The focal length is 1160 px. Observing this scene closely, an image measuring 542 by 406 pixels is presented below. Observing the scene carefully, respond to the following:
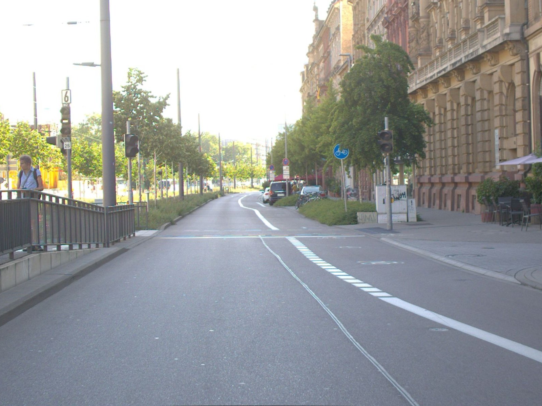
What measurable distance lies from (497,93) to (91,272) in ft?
101

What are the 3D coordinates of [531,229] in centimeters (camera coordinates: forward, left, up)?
(3269, -730, -73)

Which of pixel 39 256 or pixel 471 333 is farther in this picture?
pixel 39 256

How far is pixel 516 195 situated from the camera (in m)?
39.2

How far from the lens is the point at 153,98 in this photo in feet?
151

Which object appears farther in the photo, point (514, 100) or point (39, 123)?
point (39, 123)

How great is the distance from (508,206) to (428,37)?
26482 millimetres

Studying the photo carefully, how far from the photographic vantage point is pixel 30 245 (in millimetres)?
16720

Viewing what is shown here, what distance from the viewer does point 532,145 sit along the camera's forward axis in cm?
4017

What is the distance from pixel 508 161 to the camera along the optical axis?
43585 mm

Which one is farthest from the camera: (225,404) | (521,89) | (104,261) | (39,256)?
(521,89)

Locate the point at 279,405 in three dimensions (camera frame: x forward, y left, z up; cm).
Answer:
(794, -6, -138)

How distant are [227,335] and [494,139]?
36.7m

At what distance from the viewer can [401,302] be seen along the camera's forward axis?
14746 mm

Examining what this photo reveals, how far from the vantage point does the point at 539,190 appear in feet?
117

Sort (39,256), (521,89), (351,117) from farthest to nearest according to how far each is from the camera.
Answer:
(351,117) > (521,89) > (39,256)

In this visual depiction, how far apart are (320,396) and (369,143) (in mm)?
36637

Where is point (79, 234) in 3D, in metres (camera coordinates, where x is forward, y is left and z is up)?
(21.65, 3.59, -0.58)

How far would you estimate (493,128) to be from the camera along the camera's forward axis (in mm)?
46819

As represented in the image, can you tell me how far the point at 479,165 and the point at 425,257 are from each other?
90.5 ft

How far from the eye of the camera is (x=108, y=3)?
2983 centimetres

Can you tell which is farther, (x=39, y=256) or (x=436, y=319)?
(x=39, y=256)

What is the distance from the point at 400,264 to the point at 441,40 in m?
40.0
